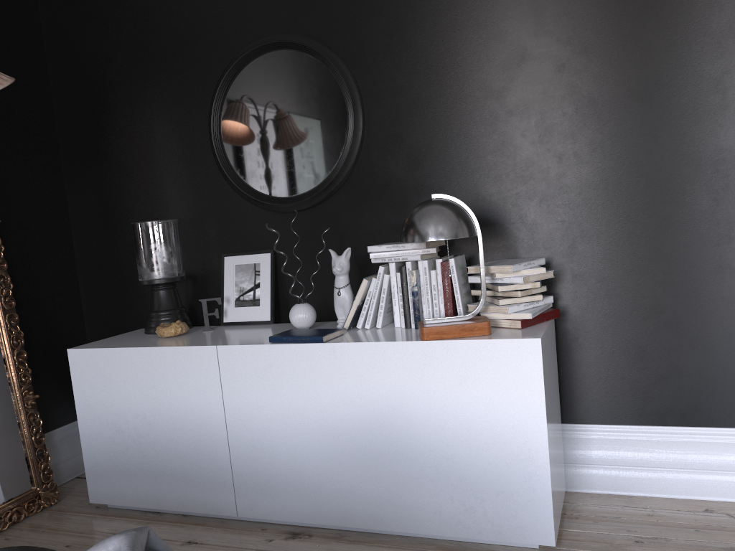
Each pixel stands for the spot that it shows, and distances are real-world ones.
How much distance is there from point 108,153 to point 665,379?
332 cm

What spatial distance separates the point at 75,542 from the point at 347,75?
2.64m

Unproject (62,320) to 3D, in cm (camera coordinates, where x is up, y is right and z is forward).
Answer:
(-20, -189, 395)

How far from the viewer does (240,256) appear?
359cm

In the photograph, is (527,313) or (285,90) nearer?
(527,313)

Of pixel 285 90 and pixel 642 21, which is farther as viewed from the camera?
pixel 285 90

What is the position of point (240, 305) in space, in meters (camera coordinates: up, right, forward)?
(-0.10, -0.71, 3.56)

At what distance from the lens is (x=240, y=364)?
2.93 metres

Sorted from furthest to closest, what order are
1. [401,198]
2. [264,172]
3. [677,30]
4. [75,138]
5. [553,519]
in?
[75,138] > [264,172] > [401,198] > [677,30] > [553,519]

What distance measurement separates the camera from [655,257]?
9.33ft

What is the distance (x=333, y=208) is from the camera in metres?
3.37

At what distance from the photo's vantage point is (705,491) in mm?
2856

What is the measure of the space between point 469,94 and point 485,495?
1828 millimetres

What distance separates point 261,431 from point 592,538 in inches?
59.1

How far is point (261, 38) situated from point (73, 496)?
2.76 meters

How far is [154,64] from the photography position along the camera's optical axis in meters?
3.66

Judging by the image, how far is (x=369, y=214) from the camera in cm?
331

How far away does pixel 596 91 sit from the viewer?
9.32ft

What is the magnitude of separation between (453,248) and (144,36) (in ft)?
7.13

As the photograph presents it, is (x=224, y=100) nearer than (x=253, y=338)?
No

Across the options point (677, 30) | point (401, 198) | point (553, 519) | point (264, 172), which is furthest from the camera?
point (264, 172)

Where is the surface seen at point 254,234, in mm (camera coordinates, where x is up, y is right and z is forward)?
(299, -634, 3571)

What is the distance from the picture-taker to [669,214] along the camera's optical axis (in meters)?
2.80
